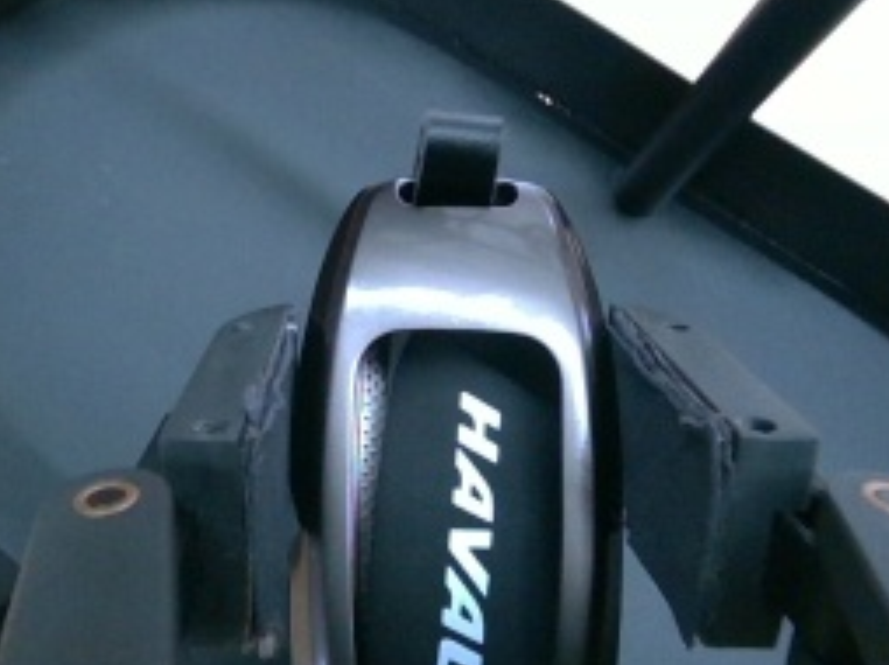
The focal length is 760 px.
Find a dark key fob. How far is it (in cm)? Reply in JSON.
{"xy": [453, 463], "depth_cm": 8.4}
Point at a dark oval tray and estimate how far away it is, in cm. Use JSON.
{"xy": [117, 89], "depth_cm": 17.8}
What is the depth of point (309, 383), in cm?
9.0
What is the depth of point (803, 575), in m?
0.067
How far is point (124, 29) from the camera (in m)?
0.182
